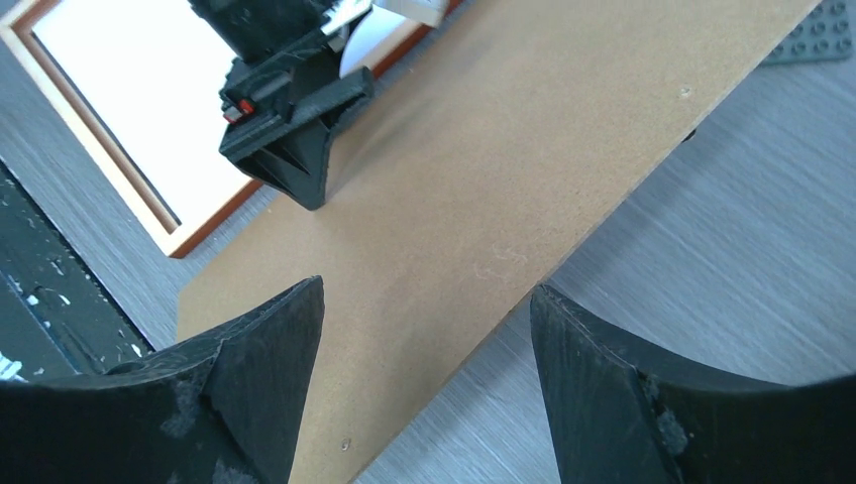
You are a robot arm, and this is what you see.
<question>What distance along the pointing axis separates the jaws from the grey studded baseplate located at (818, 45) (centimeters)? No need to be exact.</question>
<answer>27 cm</answer>
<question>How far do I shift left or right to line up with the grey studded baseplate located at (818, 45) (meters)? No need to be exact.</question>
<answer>right: 0.32 m</answer>
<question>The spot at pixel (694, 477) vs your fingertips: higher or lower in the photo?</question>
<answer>lower</answer>
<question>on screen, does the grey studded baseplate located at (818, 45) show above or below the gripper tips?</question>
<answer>above</answer>
